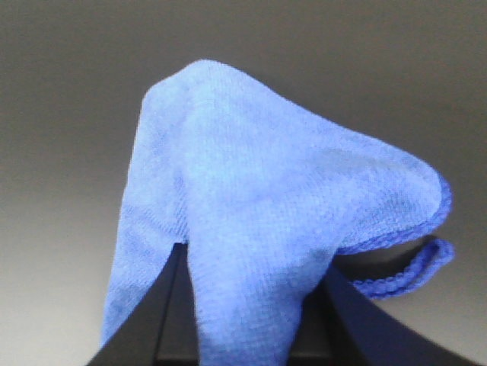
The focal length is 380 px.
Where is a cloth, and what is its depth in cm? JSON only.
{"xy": [259, 229], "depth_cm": 10.4}
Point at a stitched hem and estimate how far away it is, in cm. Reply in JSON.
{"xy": [411, 267], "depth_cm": 12.6}
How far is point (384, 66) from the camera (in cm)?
14.4
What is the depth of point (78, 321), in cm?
12.5
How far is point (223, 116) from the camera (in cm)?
13.6
